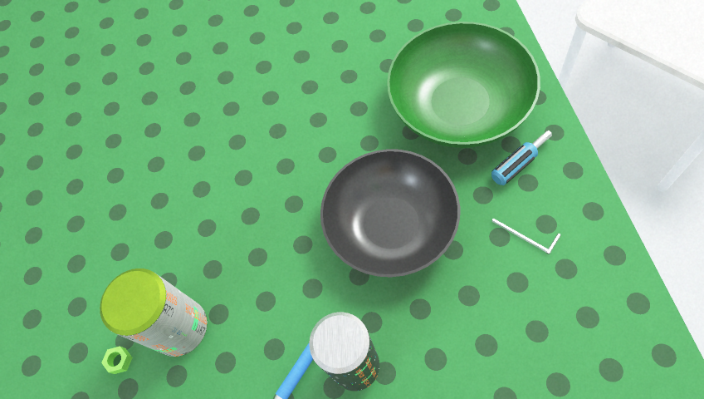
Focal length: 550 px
### Based on this photo, what's the distance between the bowl at (463, 84) and the can at (153, 312)?
47.4 cm

### Based on this photo, what's the distance between the spot at pixel (620, 340) and the screwdriver at (518, 160)?
22.4 cm

### Based on this photo, what's the distance between the spot at pixel (491, 307) and the spot at pixel (373, 314)?
13.1 cm

### Based on this photo, what's the distance between the spot at pixel (465, 32) and the spot at pixel (588, 114)?
117.9 cm

